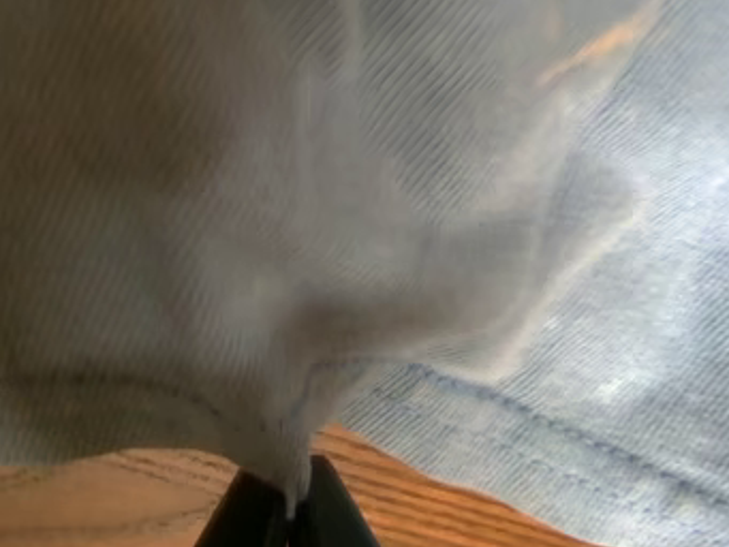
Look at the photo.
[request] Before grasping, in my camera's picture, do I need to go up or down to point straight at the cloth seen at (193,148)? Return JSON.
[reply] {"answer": "up"}
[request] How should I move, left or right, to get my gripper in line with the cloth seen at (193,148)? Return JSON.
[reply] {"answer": "left"}
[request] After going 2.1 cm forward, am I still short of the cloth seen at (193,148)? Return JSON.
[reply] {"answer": false}
